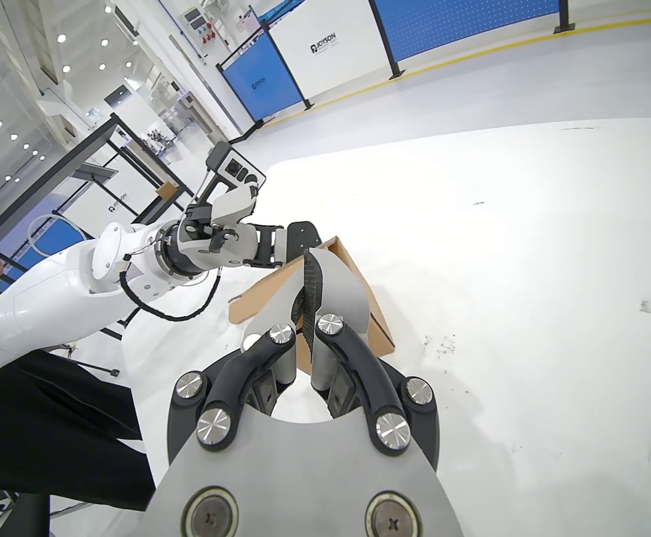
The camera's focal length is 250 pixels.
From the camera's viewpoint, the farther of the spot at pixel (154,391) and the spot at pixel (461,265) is the spot at pixel (154,391).
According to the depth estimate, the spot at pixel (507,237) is two hundred seventeen millimetres from the camera.
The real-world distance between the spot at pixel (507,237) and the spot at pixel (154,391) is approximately four hundred ninety-six millimetres.
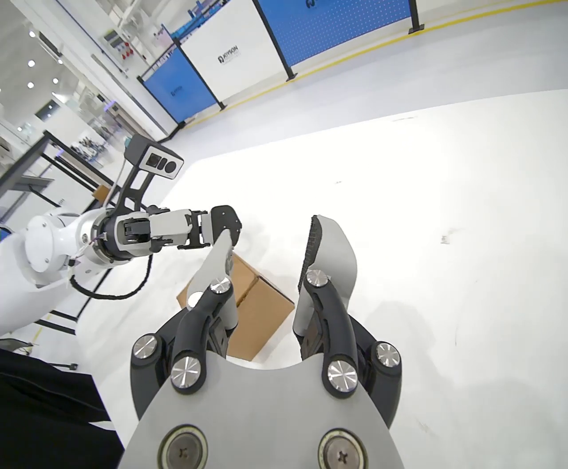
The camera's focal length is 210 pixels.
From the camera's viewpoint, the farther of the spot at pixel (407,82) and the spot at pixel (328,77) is the spot at pixel (328,77).
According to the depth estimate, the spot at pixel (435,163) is two hundred fifty millimetres from the camera.
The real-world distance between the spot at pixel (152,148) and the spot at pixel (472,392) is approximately three hundred seventy-eight millimetres.
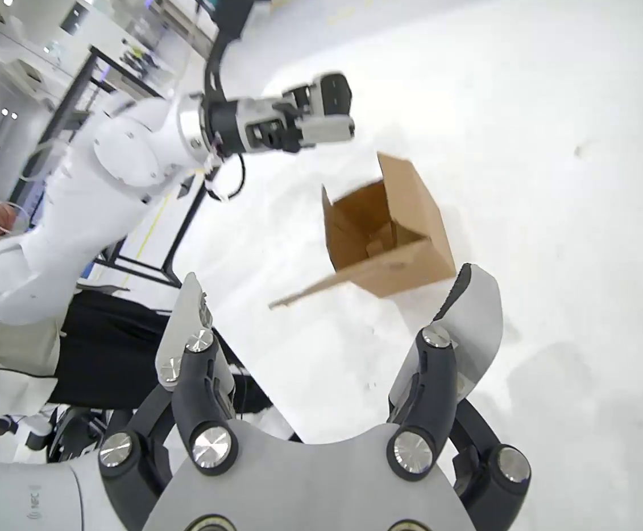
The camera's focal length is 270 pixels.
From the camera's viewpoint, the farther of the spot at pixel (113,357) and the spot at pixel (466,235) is the spot at pixel (113,357).
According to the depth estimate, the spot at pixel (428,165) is three hundred five millimetres from the camera.
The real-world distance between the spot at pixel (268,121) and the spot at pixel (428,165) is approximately one hundred eighty millimetres.
